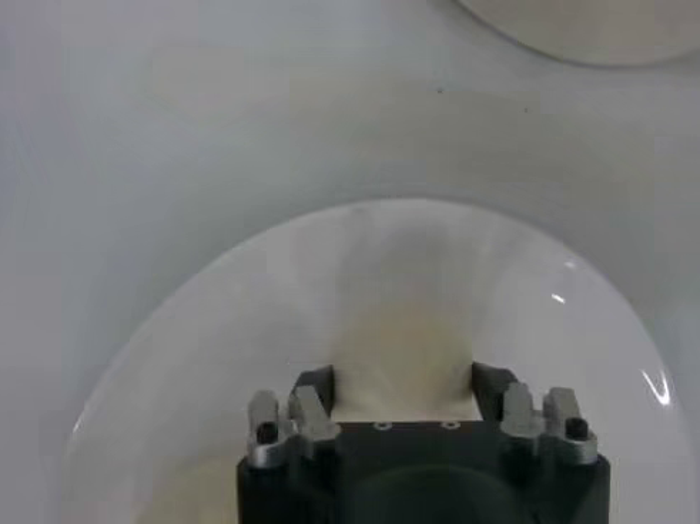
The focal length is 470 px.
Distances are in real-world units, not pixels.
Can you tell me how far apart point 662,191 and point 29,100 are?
337 millimetres

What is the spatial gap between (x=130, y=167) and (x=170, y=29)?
0.230ft

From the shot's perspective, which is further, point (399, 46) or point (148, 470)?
point (399, 46)

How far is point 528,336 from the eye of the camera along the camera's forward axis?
24.0cm

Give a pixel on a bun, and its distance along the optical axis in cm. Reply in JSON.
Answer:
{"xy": [402, 343], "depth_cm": 23.1}

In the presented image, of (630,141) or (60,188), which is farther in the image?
(630,141)

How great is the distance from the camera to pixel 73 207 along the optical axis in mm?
227

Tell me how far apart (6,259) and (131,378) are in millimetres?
83

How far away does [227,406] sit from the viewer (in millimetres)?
225

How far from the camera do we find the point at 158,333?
0.204m

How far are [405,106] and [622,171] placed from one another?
0.437ft

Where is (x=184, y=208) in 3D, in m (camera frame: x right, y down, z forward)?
(-0.079, -0.026, 0.233)

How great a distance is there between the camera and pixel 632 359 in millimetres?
233

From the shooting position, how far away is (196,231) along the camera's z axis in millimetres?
233

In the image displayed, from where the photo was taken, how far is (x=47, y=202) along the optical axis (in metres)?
0.226

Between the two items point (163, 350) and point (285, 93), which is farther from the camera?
point (285, 93)

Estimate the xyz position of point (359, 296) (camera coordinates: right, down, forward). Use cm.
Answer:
(0.5, 1.7, 22.7)

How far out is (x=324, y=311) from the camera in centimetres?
22.6
